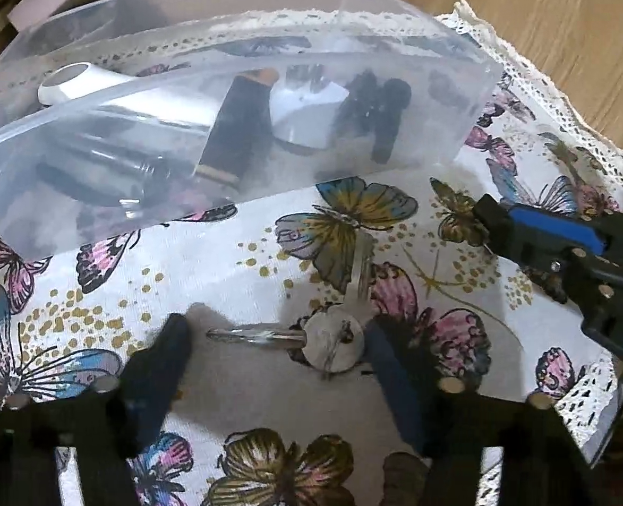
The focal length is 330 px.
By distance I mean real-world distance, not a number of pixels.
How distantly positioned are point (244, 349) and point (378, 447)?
2.54 inches

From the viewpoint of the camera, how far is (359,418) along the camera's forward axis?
4.36 inches

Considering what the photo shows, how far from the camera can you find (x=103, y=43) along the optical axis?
0.576 feet

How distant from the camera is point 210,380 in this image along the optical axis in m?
0.109

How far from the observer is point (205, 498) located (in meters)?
0.086

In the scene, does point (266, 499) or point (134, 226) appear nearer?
point (266, 499)

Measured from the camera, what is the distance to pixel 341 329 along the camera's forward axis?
0.416 ft

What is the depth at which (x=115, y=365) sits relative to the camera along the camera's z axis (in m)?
0.104

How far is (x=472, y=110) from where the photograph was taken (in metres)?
0.155

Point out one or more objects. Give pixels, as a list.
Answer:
- clear plastic bin [14,144]

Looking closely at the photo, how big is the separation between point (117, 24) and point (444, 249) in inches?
10.52

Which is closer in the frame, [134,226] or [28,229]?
[28,229]

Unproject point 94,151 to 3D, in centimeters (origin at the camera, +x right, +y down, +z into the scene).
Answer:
(-7.2, -3.4, 8.8)

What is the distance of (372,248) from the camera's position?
150 mm

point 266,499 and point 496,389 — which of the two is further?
point 496,389

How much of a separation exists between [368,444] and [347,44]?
285 millimetres

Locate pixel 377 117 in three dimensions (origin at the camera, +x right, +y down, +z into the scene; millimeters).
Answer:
(31, -61, 136)

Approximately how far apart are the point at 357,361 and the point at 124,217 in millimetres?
114
